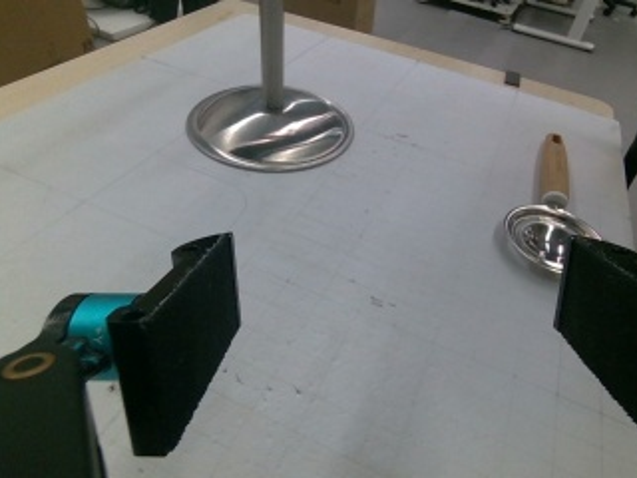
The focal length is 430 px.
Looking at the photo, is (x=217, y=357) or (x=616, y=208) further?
(x=616, y=208)

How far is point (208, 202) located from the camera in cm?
32.1

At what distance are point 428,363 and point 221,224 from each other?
0.17m

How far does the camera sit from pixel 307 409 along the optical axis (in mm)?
215

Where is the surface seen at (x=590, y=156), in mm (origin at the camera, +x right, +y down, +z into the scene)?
(270, -82, 406)

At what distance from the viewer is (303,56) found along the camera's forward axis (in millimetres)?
516

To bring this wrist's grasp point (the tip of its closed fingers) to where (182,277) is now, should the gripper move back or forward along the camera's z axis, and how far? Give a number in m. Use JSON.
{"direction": "back", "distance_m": 0.034}

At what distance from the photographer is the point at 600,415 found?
0.713ft

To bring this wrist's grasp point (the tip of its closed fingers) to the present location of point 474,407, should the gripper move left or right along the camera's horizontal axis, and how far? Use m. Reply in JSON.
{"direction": "right", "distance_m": 0.062}

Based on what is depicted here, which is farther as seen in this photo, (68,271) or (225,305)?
(68,271)

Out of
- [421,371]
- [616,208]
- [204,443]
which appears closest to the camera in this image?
[204,443]

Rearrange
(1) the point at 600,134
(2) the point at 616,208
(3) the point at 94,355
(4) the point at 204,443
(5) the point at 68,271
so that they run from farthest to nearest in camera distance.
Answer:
(1) the point at 600,134
(2) the point at 616,208
(5) the point at 68,271
(4) the point at 204,443
(3) the point at 94,355

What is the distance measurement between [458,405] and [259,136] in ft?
0.87

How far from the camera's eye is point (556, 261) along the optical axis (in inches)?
11.22

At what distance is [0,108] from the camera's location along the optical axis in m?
0.40

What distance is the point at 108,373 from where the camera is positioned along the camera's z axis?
0.07 metres

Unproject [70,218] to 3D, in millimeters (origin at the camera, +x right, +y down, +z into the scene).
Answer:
(-163, -14, 300)

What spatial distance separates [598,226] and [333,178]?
21.8cm

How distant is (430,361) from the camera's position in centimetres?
23.7

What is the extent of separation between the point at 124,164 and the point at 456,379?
0.29 meters

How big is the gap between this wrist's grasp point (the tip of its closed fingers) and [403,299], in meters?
0.16

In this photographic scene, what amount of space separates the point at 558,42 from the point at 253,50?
2.55 m

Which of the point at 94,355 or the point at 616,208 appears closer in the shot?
the point at 94,355

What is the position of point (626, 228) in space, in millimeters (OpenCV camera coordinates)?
(251, -9, 331)

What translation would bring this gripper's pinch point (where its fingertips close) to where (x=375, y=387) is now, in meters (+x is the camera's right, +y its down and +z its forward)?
(0.010, 0.070, 0.112)

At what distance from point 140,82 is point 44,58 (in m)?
1.51

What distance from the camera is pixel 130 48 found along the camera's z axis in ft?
1.66
